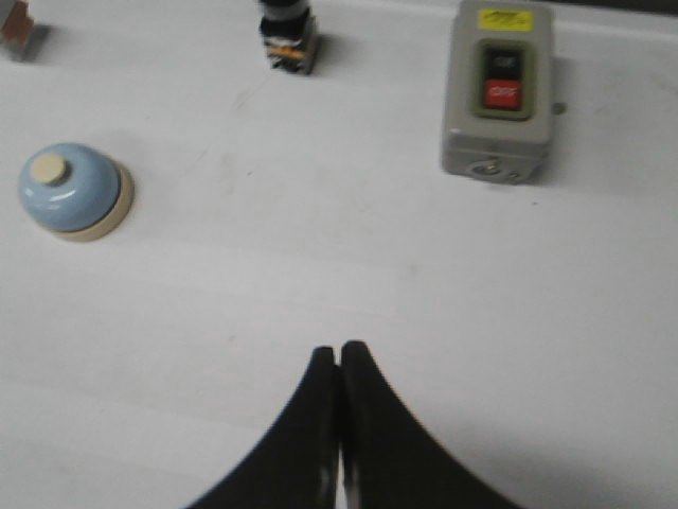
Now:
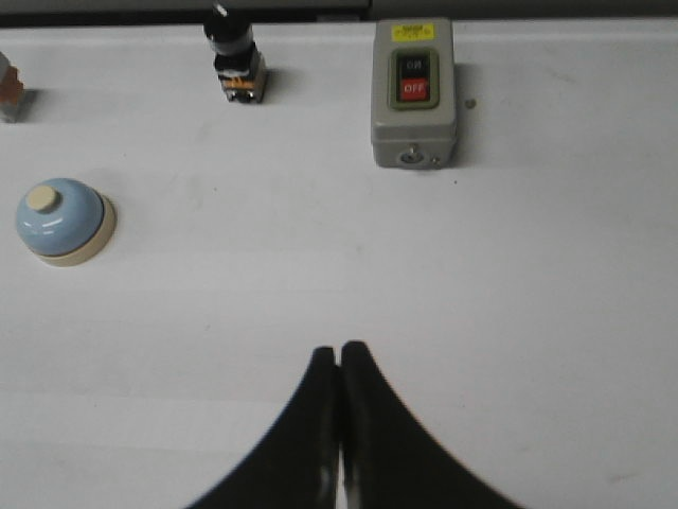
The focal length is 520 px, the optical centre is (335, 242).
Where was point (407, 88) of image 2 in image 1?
[494, 91]
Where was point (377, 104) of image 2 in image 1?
[457, 104]
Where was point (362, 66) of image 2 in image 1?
[435, 43]
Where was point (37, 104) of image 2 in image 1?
[48, 43]
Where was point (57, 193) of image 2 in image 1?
[67, 164]
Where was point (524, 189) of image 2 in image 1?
[611, 225]
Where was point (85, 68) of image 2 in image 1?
[109, 2]
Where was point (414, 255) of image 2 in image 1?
[473, 288]
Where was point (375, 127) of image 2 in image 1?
[450, 134]
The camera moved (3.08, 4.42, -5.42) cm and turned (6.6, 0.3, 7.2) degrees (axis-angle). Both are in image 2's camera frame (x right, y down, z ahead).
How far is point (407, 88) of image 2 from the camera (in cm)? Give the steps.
In image 1: (494, 91)
Lens distortion: small
Corrected for the turn = (494, 91) rotated by (-6.6, -0.3, -7.2) degrees = (471, 136)
Shift in x = 471 - 407 = 64 px
Pixels from centre = 471 - 335 = 136 px
Depth = (focal length · move right - pixels from centre · move ahead) / shift = (520 · 3.08 - 136 · (-5.42)) / 64 = (1601.6 - (-737.12)) / 64 = 2338.72 / 64 = 36.5 cm
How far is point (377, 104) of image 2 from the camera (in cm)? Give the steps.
In image 1: (457, 104)
Lens distortion: small
Corrected for the turn = (457, 104) rotated by (-6.6, -0.3, -7.2) degrees = (437, 153)
Shift in x = 437 - 377 = 60 px
Pixels from centre = 437 - 335 = 102 px
Depth = (focal length · move right - pixels from centre · move ahead) / shift = (520 · 3.08 - 102 · (-5.42)) / 60 = (1601.6 - (-552.84)) / 60 = 2154.44 / 60 = 35.9 cm
